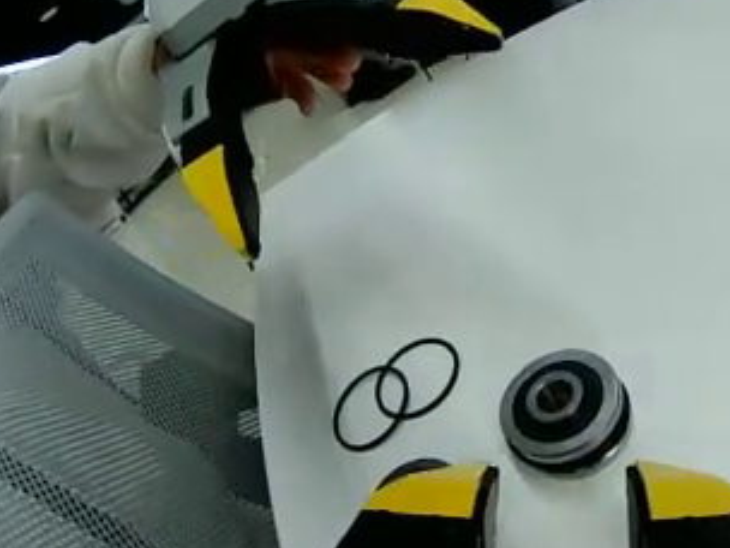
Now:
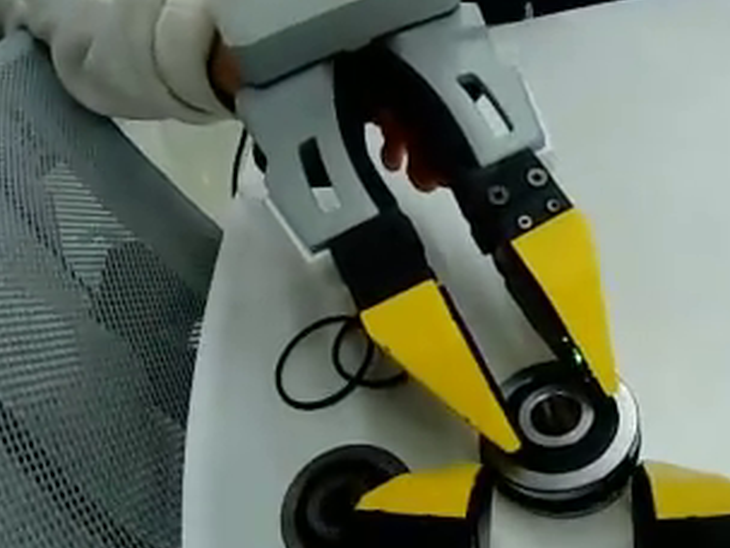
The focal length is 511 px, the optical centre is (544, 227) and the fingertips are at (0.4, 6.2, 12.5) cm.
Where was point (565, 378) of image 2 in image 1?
[558, 365]
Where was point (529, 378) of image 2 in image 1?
[531, 372]
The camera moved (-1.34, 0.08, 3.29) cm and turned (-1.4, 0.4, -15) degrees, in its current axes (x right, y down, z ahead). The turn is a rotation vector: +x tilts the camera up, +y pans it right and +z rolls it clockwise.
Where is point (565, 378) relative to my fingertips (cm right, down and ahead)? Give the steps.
Match in image 1: (558, 365)
Lens distortion: small
With the camera's turn undone = (558, 365) rotated by (1.4, -0.4, 15) degrees = (520, 350)
Disparity in x = 520 - 565 = -45 px
Pixels from centre = 520 - 544 = -24 px
Depth = (focal length · move right - pixels from centre · move ahead) / disparity = (511 · (-1.34) - (-24) · 3.29) / (-45) = (-684.74 - (-78.96)) / (-45) = -605.78 / (-45) = 13.5 cm
Right of the camera = (x - centre x) · depth / focal length = (565 - 544) · 13.5 / 511 = 0.6 cm
Down from the camera = (y - centre y) · depth / focal length = (378 - 227) · 13.5 / 511 = 4.0 cm
Offset = (right, down, depth) - fingertips = (0.6, 4.0, 13.5) - (0.4, 6.2, 12.5) = (0.2, -2.2, 1.0) cm
Between the fingers? no
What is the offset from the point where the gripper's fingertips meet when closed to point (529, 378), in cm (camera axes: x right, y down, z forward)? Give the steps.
Match in image 1: (531, 372)
Lens distortion: small
With the camera's turn undone = (531, 372) rotated by (1.4, -0.4, 15) degrees = (492, 350)
Disparity in x = 492 - 529 = -37 px
Pixels from centre = 492 - 544 = -52 px
Depth = (focal length · move right - pixels from centre · move ahead) / disparity = (511 · (-1.34) - (-52) · 3.29) / (-37) = (-684.74 - (-171.08)) / (-37) = -513.66 / (-37) = 13.9 cm
Right of the camera = (x - centre x) · depth / focal length = (529 - 544) · 13.9 / 511 = -0.4 cm
Down from the camera = (y - centre y) · depth / focal length = (378 - 227) · 13.9 / 511 = 4.1 cm
Offset = (right, down, depth) - fingertips = (-0.4, 4.1, 13.9) - (0.4, 6.2, 12.5) = (-0.8, -2.1, 1.4) cm
Between the fingers? no
